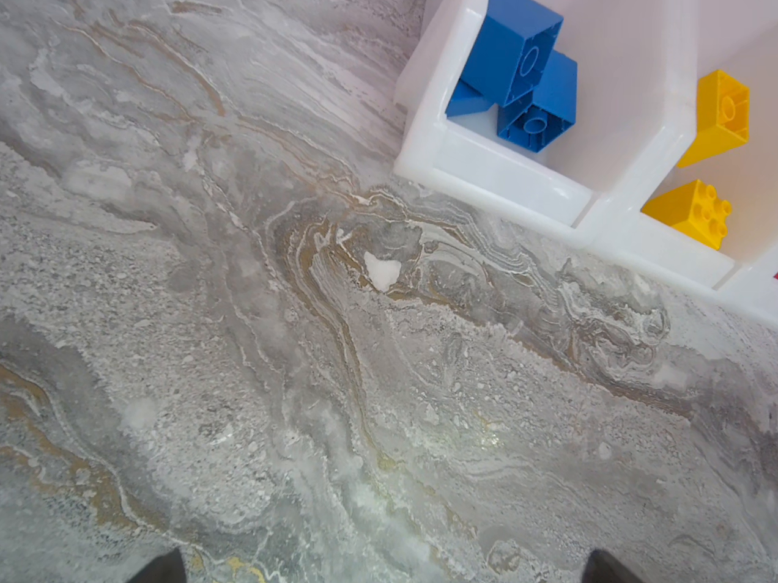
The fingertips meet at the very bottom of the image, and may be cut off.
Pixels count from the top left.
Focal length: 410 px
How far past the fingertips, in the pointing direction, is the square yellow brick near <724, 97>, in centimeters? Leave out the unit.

20.9

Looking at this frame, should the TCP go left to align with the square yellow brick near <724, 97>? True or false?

false

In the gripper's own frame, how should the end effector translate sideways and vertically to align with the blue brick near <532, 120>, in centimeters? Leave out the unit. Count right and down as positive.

9.0, -8.6

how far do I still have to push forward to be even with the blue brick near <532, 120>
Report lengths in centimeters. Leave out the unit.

20.5

